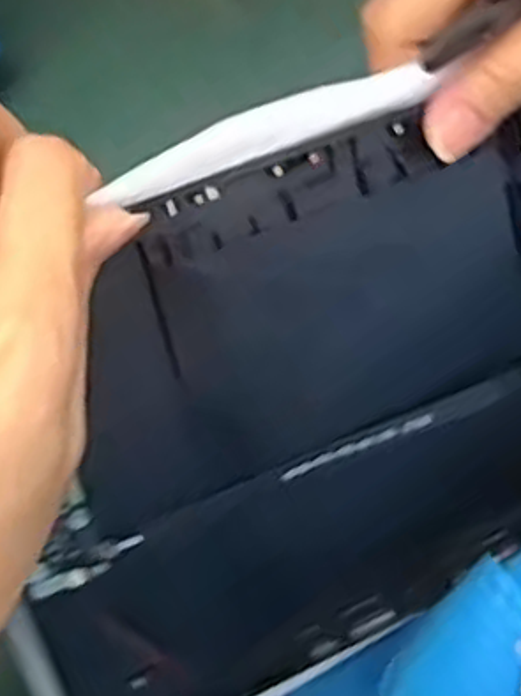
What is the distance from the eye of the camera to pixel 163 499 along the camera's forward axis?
300 millimetres

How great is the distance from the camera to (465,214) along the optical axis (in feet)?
1.007

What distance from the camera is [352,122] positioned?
279 millimetres

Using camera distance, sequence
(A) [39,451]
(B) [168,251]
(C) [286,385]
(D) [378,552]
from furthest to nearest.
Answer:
(D) [378,552] → (C) [286,385] → (B) [168,251] → (A) [39,451]

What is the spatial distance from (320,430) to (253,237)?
0.066m

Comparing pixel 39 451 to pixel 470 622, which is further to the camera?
pixel 470 622

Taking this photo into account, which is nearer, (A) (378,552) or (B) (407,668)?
(B) (407,668)

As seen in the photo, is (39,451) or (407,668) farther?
(407,668)

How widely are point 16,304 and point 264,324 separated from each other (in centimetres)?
8.6

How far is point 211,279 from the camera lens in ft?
0.909

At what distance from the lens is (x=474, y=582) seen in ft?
1.048

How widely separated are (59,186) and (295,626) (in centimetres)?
17.3

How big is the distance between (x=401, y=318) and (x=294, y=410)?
0.042 m

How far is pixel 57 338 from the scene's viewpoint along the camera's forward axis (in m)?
0.224

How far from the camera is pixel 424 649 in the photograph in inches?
12.32

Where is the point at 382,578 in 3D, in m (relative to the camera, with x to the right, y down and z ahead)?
(0.040, 0.074, 0.352)

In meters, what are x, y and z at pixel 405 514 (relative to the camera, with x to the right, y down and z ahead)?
(0.048, 0.054, 0.354)

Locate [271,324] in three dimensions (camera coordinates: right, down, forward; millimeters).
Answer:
(3, -7, 290)

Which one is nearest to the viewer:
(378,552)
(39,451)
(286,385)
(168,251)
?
(39,451)

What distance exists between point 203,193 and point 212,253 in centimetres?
1.6

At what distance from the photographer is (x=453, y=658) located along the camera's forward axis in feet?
0.998

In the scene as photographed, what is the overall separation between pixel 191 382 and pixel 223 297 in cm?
2.5

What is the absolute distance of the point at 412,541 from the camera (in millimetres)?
353
